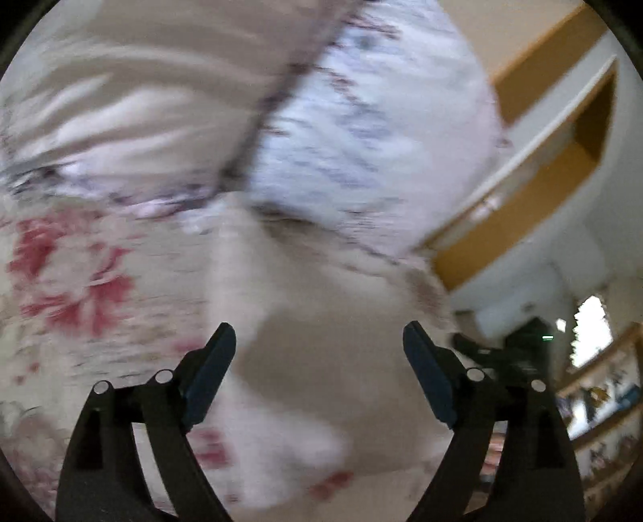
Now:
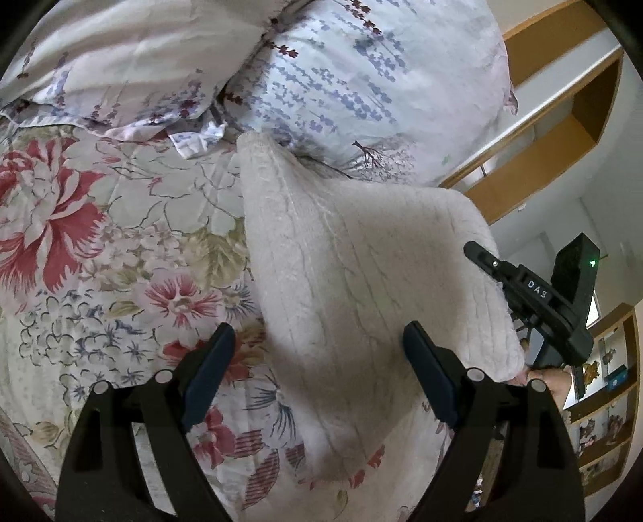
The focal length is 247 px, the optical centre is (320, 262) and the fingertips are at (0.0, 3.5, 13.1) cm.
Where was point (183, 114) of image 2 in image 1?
[192, 195]
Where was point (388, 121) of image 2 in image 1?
[375, 187]
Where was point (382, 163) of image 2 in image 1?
[373, 224]
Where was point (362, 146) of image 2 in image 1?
[353, 212]
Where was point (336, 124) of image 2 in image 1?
[327, 195]
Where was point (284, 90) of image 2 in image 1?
[278, 168]
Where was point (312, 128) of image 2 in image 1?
[305, 200]
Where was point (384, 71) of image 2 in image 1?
[369, 143]
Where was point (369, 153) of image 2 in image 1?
[360, 217]
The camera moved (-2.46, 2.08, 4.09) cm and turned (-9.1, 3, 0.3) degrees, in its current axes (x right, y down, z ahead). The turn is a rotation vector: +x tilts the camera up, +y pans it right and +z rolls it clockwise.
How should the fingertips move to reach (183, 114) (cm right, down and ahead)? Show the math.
In image 1: (192, 195)
Lens distortion: too large to triangulate
Estimated depth: about 14.4 cm
Right of the camera: about -10.6 cm
Down from the camera: about -11.5 cm
From the fingertips = (right, down, depth) - fingertips = (-10.6, -11.5, 14.4) - (0.0, 3.5, 13.1) = (-10.6, -15.0, 1.3) cm
Between the fingers? no
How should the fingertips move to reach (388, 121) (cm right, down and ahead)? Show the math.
In image 1: (375, 187)
Lens distortion: too large to triangulate
Estimated depth: about 24.4 cm
Right of the camera: about 7.9 cm
Down from the camera: about -16.3 cm
From the fingertips = (right, down, depth) - fingertips = (7.9, -16.3, 24.4) - (0.0, 3.5, 13.1) = (7.9, -19.8, 11.3) cm
Between the fingers? no
